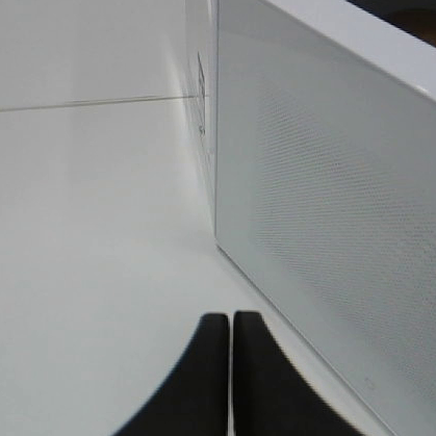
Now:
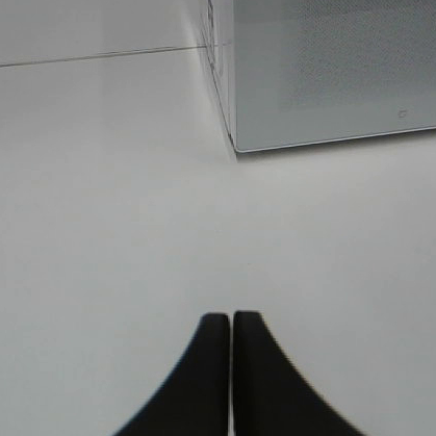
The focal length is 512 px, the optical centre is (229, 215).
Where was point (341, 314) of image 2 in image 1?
out of view
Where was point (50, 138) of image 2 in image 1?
[6, 217]
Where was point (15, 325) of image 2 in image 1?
out of view
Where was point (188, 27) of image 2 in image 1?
[174, 70]
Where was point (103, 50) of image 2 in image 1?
[75, 96]
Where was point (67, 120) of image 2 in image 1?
[28, 191]
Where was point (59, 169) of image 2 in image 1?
[15, 261]
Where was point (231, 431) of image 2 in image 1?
on the gripper
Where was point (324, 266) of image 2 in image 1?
hidden
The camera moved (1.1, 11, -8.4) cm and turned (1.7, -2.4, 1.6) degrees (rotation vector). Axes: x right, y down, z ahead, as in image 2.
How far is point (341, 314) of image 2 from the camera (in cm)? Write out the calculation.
Same point in image 1: out of view, so can't triangulate
Depth by eye ≈ 41.5 cm
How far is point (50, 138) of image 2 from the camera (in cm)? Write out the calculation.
Same point in image 1: (6, 217)
Lens distortion: small
Corrected for the turn = (6, 217) rotated by (-1.7, 2.4, -1.6) degrees = (31, 238)
Shift in y = 238 - 138 = 100 px
Pixels from centre = 238 - 215 = 23 px
Depth = (focal length · move down - pixels from centre · move ahead) / shift = (512 · 11 - 23 · (-8.4)) / 100 = (5632 - (-193.2)) / 100 = 5825.2 / 100 = 58.3 cm
